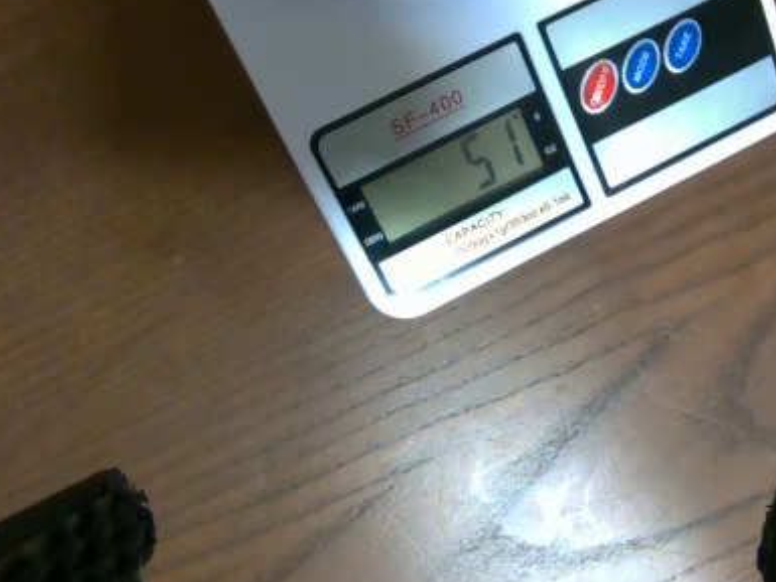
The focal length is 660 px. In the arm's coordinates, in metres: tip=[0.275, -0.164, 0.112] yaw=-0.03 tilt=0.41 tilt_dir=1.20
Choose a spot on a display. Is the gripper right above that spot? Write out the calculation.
Display: pixel (456, 174)
Going straight down, the gripper lands at: (408, 365)
Error right in the image ≈ 0.012 m
Error up in the image ≈ 0.059 m
Image right, in the arm's axes = (cos(yaw), sin(yaw)) = (cos(-0.03), sin(-0.03)) = (1.000, -0.030)
Image up, in the arm's axes = (-sin(yaw), cos(yaw)) = (0.030, 1.000)
Move = error right × image right + error up × image up = 0.012 × (1.000, -0.030) + 0.059 × (0.030, 1.000) = (0.014, 0.059) m
Goal = tip + move = (0.275, -0.164) + (0.014, 0.059) = (0.289, -0.105) m
Length of the move = √(0.014² + 0.059²) = 0.061 m
Lined up (within 0.02 m)? 0.061 ≥ 0.02, so no
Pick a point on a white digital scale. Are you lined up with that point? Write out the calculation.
White digital scale: pixel (502, 87)
Going straight down, the gripper lands at: (408, 365)
Error right in the image ≈ 0.025 m
Error up in the image ≈ 0.085 m
Image right, in the arm's axes = (cos(yaw), sin(yaw)) = (cos(-0.03), sin(-0.03)) = (1.000, -0.030)
Image up, in the arm's axes = (-sin(yaw), cos(yaw)) = (0.030, 1.000)
Move = error right × image right + error up × image up = 0.025 × (1.000, -0.030) + 0.085 × (0.030, 1.000) = (0.028, 0.084) m
Goal = tip + move = (0.275, -0.164) + (0.028, 0.084) = (0.303, -0.080) m
Length of the move = √(0.028² + 0.084²) = 0.089 m
Lined up (within 0.02 m)? 0.089 ≥ 0.02, so no
